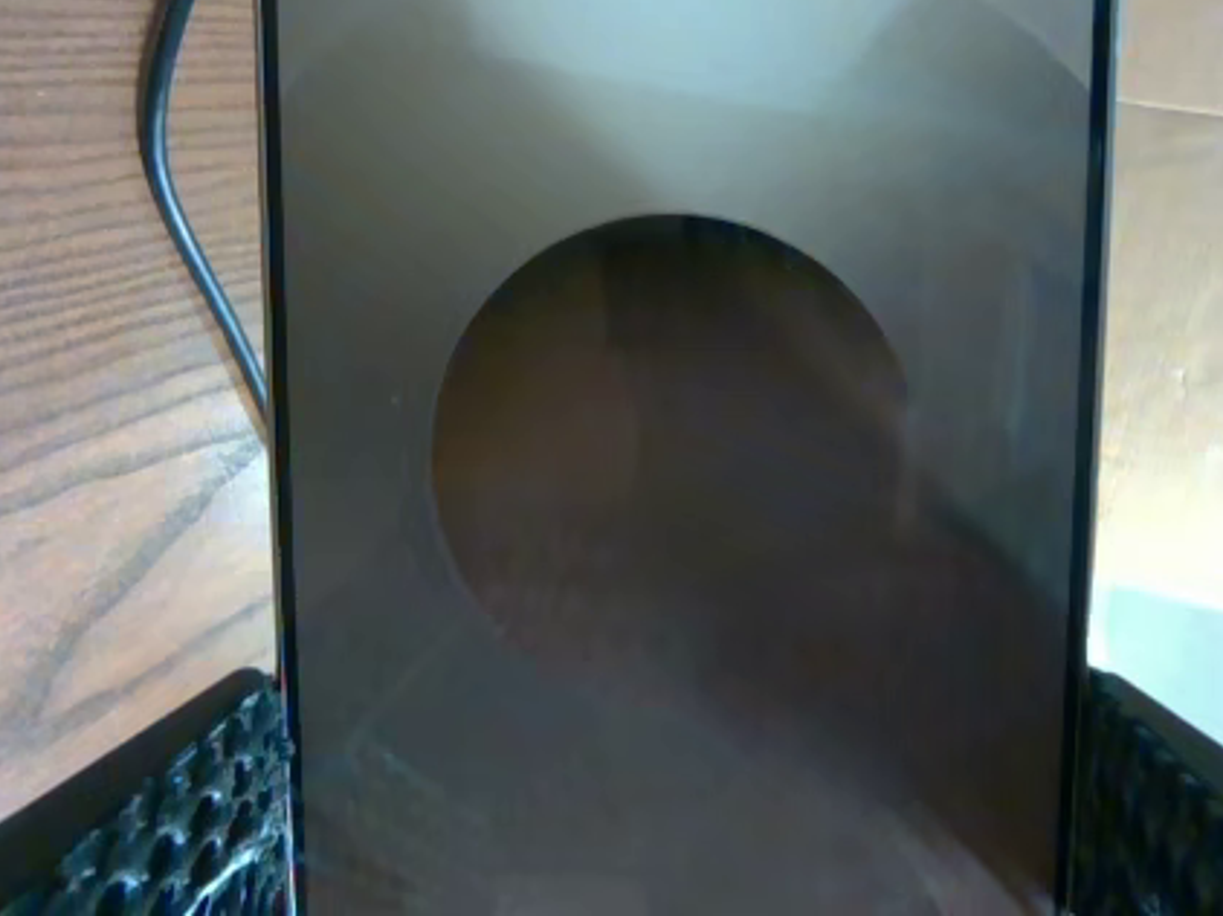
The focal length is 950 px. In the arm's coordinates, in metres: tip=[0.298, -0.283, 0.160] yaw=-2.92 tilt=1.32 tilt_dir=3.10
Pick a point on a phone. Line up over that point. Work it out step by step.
Phone: pixel (685, 131)
Where the gripper would land: (674, 728)
Error right in the picture ≈ 0.027 m
Error up in the picture ≈ 0.051 m
Picture right, in the arm's axes = (cos(yaw), sin(yaw)) = (cos(-2.92), sin(-2.92)) = (-0.976, -0.220)
Picture up, in the arm's axes = (-sin(yaw), cos(yaw)) = (0.220, -0.976)
Move = error right × picture right + error up × picture up = 0.027 × (-0.976, -0.220) + 0.051 × (0.220, -0.976) = (-0.015, -0.056) m
Goal = tip + move = (0.298, -0.283) + (-0.015, -0.056) = (0.283, -0.339) m
Length of the move = √((-0.015)² + (-0.056)²) = 0.058 m
Lined up to begin with (within 0.02 m)? 0.058 ≥ 0.02, so no
